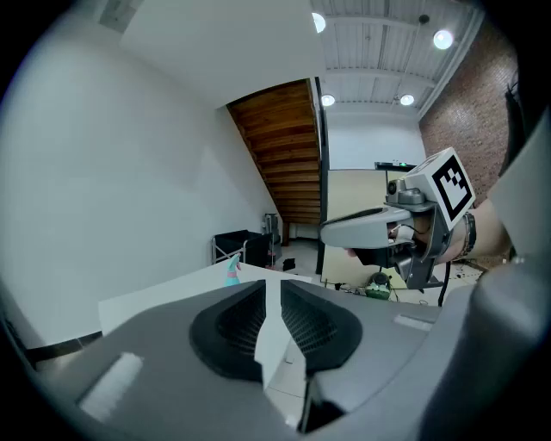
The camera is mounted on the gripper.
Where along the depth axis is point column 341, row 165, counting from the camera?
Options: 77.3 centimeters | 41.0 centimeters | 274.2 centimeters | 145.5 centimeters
274.2 centimeters
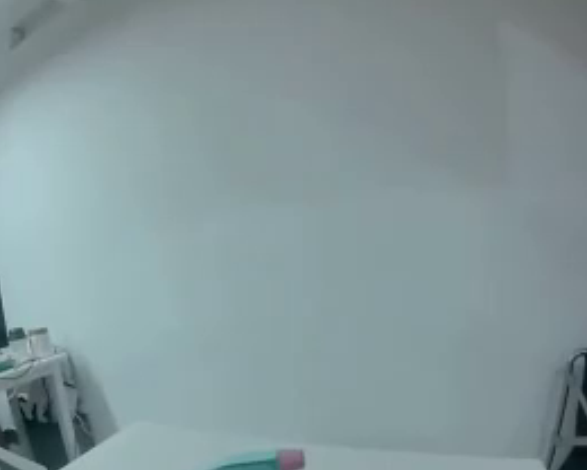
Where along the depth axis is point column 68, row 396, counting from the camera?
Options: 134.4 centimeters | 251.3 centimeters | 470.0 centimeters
134.4 centimeters
